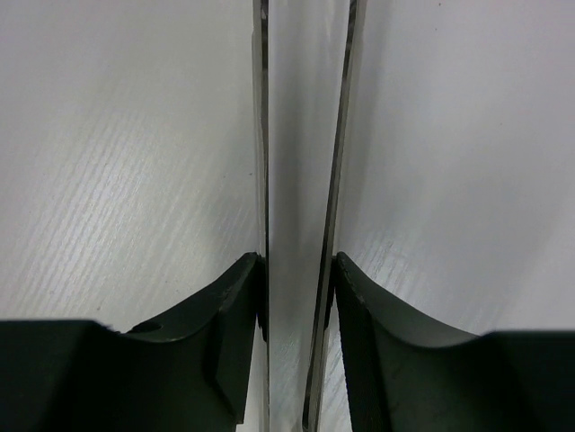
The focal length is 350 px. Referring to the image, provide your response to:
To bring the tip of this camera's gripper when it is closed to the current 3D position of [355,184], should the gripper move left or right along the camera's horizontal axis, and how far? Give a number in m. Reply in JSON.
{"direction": "right", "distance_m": 0.026}

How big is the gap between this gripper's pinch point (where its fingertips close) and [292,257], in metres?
0.002

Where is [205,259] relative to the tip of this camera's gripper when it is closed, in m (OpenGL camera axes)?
(-0.038, 0.001, 0.000)

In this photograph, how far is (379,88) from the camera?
0.485 ft

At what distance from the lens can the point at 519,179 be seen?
0.154m

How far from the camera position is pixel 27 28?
0.138 m

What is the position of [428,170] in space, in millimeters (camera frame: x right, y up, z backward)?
(59, 20, -152)

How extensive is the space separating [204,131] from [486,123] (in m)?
0.121

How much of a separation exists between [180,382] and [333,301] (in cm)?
10.4

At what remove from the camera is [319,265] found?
0.497 ft

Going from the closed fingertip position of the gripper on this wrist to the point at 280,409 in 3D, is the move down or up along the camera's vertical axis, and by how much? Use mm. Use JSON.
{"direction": "down", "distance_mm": 67}

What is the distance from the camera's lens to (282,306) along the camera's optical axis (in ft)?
0.498

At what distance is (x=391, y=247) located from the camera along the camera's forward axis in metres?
0.154

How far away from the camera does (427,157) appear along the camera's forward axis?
0.151 m

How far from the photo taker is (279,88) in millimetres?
146

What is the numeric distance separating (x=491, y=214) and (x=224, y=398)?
0.442ft

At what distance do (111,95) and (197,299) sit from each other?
98 mm

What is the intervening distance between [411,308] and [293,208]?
71 millimetres

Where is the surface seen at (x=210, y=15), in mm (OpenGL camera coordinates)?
(-33, 82, -142)

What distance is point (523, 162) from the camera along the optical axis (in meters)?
0.154

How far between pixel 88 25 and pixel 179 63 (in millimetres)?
39

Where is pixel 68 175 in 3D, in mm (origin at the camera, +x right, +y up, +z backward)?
(-93, 17, -144)
